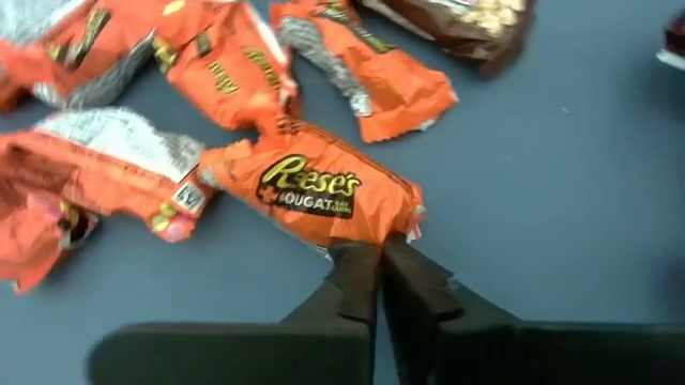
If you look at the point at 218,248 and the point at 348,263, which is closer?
the point at 348,263

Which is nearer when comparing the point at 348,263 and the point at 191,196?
the point at 348,263

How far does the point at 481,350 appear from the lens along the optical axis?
0.138ft

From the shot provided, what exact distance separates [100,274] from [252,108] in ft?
0.253

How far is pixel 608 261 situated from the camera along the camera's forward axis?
0.104 metres

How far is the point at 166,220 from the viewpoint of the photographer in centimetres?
10.5

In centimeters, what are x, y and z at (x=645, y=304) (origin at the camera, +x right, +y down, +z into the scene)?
(8.7, 3.1, 9.9)

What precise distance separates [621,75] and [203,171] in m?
0.147

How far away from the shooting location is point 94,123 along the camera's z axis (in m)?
0.116

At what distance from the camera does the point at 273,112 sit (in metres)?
0.110

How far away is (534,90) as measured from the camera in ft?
0.407

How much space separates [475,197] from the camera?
4.48 inches

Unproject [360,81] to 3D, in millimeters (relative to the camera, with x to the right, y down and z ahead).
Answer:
(5, -38, 116)

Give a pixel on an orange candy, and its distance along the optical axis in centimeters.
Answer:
(311, 189), 10.2 centimeters

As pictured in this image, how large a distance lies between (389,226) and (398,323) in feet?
0.090

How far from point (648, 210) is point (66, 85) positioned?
20.0cm

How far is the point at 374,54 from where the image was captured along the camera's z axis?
4.47 inches
